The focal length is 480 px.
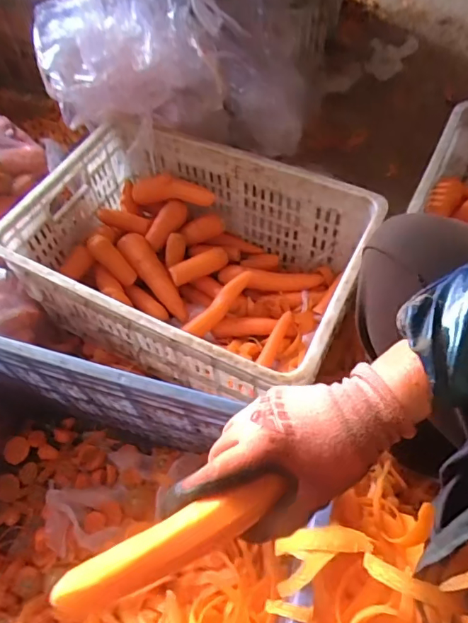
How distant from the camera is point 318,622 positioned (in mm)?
449

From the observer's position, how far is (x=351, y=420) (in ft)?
1.053

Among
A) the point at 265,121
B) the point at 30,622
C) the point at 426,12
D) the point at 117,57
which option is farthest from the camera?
the point at 426,12

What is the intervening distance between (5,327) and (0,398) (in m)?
0.112

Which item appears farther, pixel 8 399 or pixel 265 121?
pixel 265 121

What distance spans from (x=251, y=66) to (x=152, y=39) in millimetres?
290

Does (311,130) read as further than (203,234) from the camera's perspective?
Yes

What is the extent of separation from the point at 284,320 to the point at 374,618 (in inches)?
19.79

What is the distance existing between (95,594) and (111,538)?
480 mm

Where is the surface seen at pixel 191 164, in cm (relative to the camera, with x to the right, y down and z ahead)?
(-8.1, -27.8, 89.4)

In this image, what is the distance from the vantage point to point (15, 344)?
23.61 inches

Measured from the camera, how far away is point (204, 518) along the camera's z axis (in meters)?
0.304

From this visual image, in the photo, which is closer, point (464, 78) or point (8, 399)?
point (8, 399)

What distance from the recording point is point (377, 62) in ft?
4.947

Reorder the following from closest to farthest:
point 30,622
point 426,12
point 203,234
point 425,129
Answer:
1. point 30,622
2. point 203,234
3. point 425,129
4. point 426,12

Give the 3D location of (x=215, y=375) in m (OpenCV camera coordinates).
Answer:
(-0.027, 0.092, 0.685)

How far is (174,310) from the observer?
2.973 feet

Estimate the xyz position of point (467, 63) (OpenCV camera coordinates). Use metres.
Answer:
(0.750, -0.799, 1.530)

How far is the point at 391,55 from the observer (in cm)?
153.7

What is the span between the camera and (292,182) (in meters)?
0.804

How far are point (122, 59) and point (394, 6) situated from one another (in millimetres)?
1578

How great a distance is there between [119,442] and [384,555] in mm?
465

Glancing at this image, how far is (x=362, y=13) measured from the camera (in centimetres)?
176.0
